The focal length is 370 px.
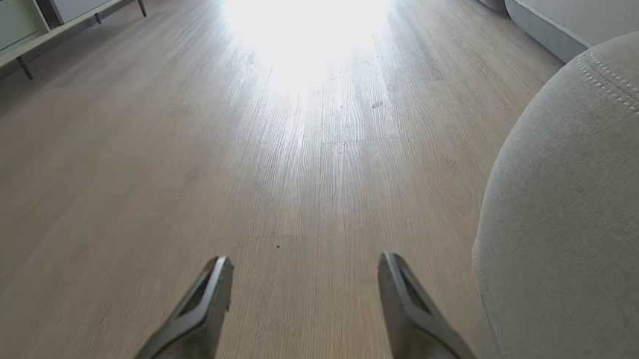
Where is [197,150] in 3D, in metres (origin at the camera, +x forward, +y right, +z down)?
(0.912, -0.305, -0.073)

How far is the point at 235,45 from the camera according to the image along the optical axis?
5.207ft

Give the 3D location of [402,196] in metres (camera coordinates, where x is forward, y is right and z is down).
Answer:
(0.683, 0.152, 0.032)

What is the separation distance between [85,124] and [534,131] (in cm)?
123.0

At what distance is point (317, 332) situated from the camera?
47.8cm

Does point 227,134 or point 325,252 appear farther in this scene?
point 227,134

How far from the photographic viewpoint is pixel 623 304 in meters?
0.182

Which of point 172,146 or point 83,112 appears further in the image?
point 83,112

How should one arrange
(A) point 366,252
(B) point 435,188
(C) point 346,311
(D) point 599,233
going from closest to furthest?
(D) point 599,233
(C) point 346,311
(A) point 366,252
(B) point 435,188

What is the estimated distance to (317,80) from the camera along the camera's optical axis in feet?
3.857

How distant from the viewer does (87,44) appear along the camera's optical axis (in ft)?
6.328

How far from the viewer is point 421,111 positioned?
933mm

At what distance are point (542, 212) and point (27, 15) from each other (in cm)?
180.4

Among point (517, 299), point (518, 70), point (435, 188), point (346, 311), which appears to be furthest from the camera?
point (518, 70)

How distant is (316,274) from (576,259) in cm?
38.6

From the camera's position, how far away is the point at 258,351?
0.464m

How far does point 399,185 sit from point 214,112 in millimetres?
624

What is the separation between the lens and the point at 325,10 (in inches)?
72.64

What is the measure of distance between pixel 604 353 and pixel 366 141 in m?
0.683

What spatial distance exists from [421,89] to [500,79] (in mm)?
207

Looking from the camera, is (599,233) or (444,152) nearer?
(599,233)

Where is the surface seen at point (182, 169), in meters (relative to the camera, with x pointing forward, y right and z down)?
(0.844, -0.319, -0.023)

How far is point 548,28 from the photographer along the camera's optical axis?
103.3cm
